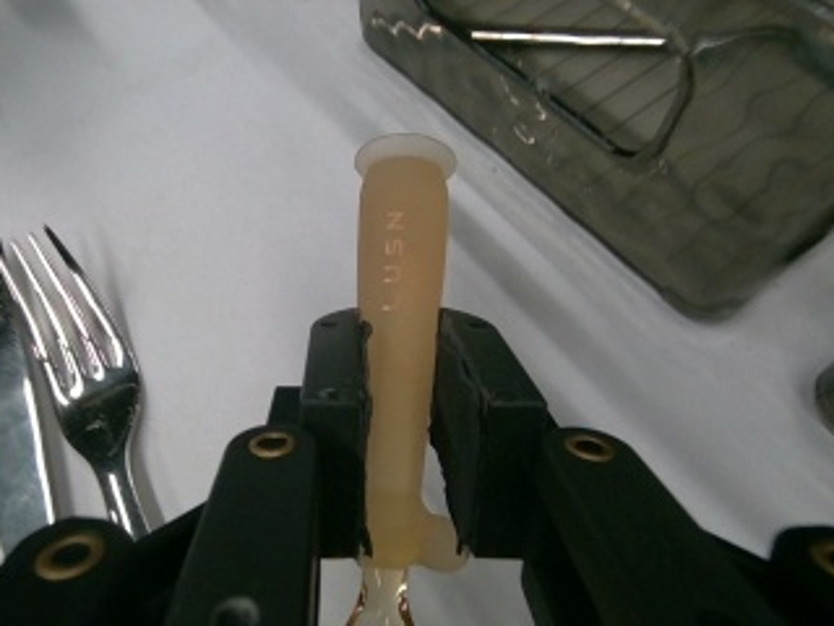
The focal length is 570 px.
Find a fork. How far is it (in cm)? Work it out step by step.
Position in the image: (89, 371)
Endpoints: (54, 398), (136, 364)
Span in the image = √((136 − 54)² + (398 − 364)²) = 89 px
Real span ≈ 2.4 cm
Distance from the camera = focal length × real span ÷ span in the image = 570 × 2.4 ÷ 89 = 15.4 cm
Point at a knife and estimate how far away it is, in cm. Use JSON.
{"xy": [24, 512], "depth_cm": 13.6}
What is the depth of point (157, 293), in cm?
16.4
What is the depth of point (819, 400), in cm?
12.5
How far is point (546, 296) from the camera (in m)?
0.15
